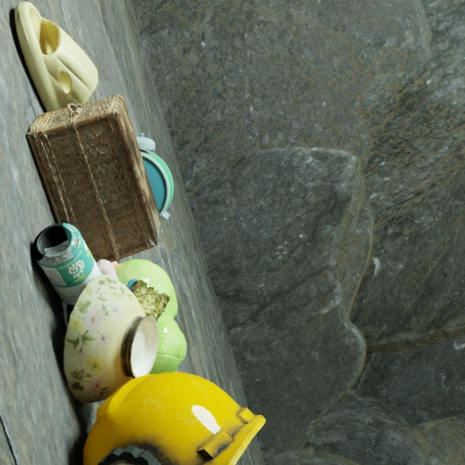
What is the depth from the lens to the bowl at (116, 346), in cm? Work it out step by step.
Edge pixels: (104, 274), (104, 399)
Physical size across the view: about 13.9 cm
Apparent size = 399 - 274 = 125 px
Focal length: about 900 px
Depth = focal length * physical size / apparent size = 900 * 13.9 / 125 = 100.1 cm
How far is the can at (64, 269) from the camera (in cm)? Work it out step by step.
Edge pixels: (41, 231), (78, 298)
Physical size across the view: about 8.4 cm
Apparent size = sqrt((78 - 41)^2 + (298 - 231)^2) = 77 px
Depth = focal length * physical size / apparent size = 900 * 8.4 / 77 = 98.2 cm
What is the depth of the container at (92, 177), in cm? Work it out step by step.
Edge pixels: (70, 105), (118, 260)
Physical size across the view: about 20.3 cm
Apparent size = sqrt((118 - 70)^2 + (260 - 105)^2) = 162 px
Depth = focal length * physical size / apparent size = 900 * 20.3 / 162 = 112.8 cm
